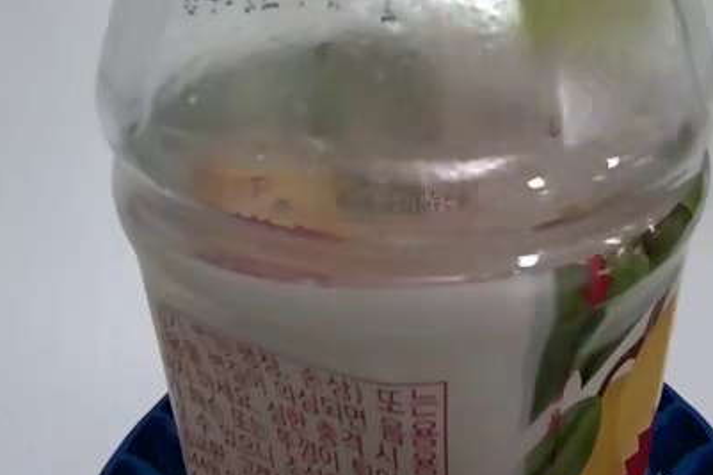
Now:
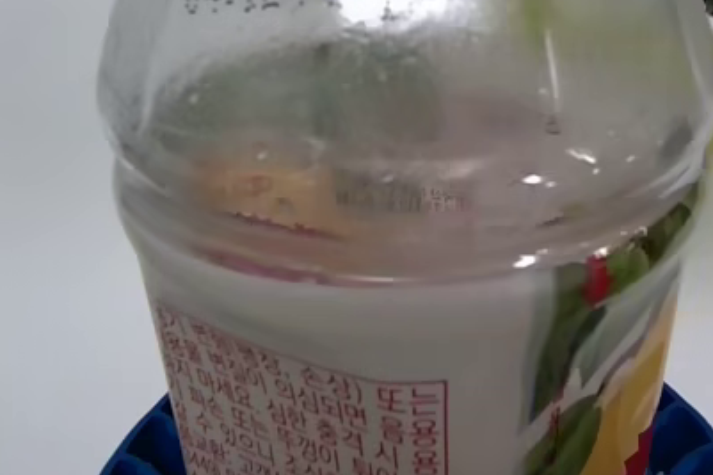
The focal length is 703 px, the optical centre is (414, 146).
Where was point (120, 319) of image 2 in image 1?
out of view
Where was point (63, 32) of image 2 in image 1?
out of view
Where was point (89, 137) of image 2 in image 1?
out of view
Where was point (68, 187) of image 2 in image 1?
out of view
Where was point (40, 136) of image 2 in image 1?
out of view
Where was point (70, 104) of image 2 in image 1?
out of view
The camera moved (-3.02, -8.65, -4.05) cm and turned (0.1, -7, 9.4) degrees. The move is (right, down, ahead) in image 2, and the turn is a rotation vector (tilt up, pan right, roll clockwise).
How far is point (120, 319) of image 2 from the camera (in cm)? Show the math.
Match in image 1: out of view, so can't triangulate
Estimated depth: about 38.8 cm
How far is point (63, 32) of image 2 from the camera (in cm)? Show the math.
Match in image 1: out of view, so can't triangulate
Estimated depth: about 46.1 cm
